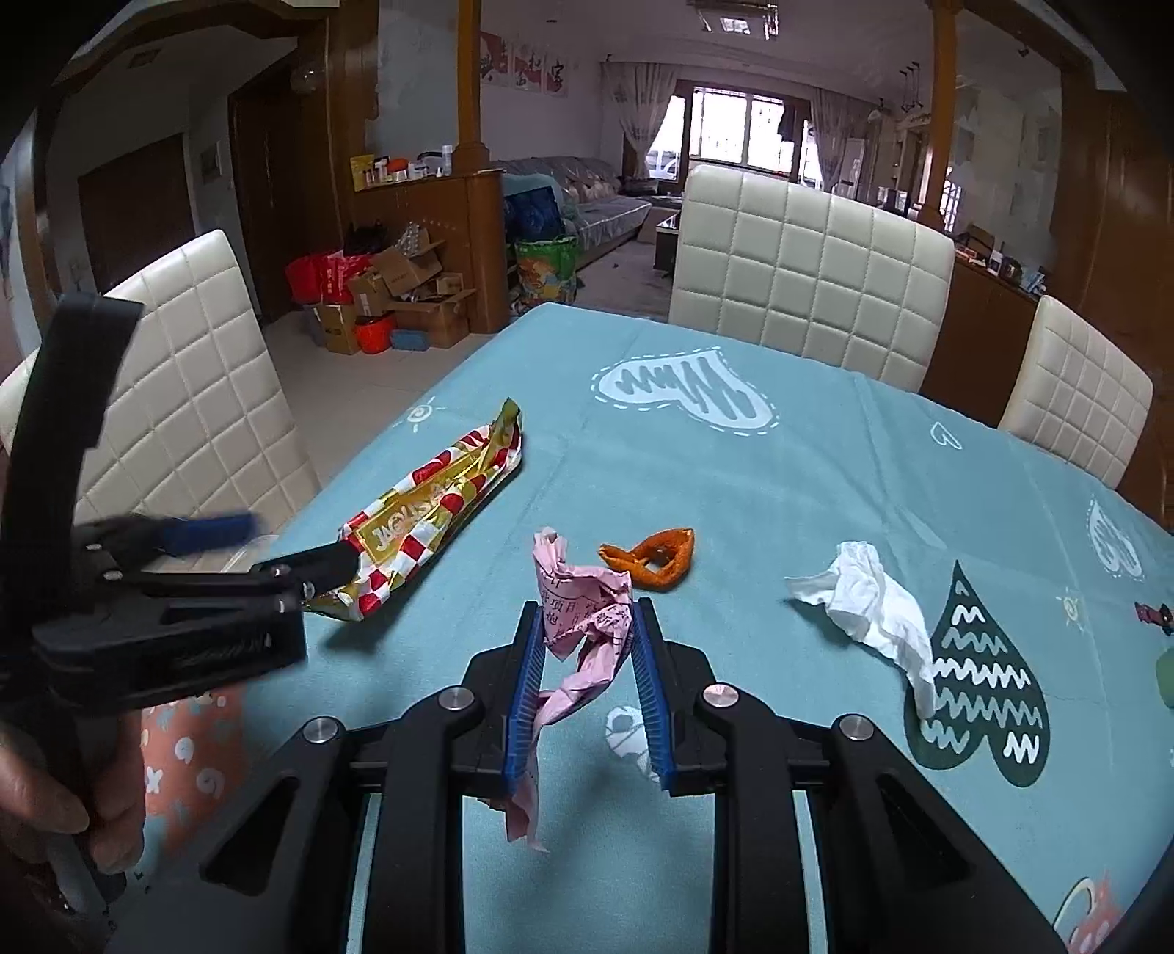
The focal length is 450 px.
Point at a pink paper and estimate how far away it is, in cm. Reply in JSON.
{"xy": [585, 601], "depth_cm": 11.5}
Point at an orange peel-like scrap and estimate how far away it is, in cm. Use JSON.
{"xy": [670, 548], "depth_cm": 24.2}
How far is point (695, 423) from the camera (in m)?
0.351
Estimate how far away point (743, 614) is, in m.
0.229
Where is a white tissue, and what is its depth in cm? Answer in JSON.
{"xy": [862, 597], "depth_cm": 20.1}
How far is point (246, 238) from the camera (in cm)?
217.4
